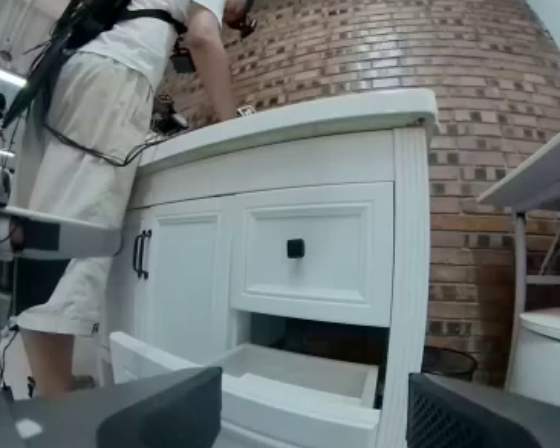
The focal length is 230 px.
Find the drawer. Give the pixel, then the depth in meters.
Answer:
(265, 441), 0.122 meters

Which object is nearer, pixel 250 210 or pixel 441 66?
pixel 250 210

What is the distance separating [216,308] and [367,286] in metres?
0.29

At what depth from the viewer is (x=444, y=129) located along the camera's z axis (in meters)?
0.68

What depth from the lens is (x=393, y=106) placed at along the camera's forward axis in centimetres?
30.5

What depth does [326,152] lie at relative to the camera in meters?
0.38

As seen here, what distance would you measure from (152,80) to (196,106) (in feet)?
2.69

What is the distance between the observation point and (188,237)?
1.645ft

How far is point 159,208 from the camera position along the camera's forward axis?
22.47 inches

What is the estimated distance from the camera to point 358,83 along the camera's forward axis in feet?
2.84

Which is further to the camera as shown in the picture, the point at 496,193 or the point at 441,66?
the point at 441,66

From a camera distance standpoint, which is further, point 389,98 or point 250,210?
point 250,210

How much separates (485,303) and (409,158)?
614mm

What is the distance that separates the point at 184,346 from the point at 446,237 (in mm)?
809

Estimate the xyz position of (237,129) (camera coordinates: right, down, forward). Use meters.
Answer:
(-0.082, -0.182, 0.439)

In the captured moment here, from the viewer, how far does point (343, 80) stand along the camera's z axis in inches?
35.49

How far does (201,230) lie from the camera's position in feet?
1.60

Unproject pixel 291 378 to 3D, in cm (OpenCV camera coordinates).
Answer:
(1.4, 25.7, 33.3)
